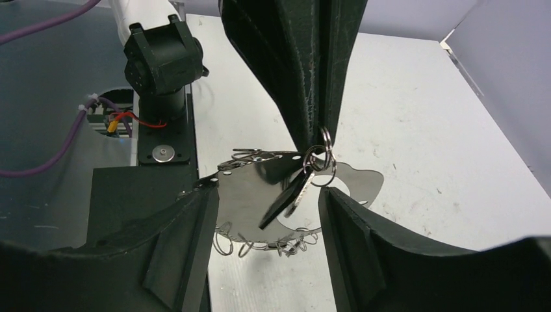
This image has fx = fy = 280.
distance camera the point at column 48, row 82
No need to be exact. Reply in plain English.
Relative to the camera, the point at column 48, row 82 sits at a depth of 419 mm.
How much is the distance from the point at column 48, row 82 to the point at column 525, row 15? No need to be exact. Reply in plain English.
A string stretched from the point at column 48, row 82 to the point at column 525, row 15 would measure 973 mm.
distance camera the point at column 169, row 54
No need to be exact. Reply in plain English.
The distance from the camera to the point at column 169, row 54 comes out to 325 mm.
Is the point at column 478, row 116 further away from the camera than the point at column 44, row 133? Answer yes or no.
yes
Estimate how far from the lens the point at column 506, row 153 is. No need to be exact. Reply in plain English.
The distance from the camera to the point at column 506, row 153 comes out to 624 mm.
Compute the depth of the point at column 357, row 206 in camera coordinates. No need to be exact. Reply in plain English.
The range from the camera to the point at column 357, row 206 is 109 mm.
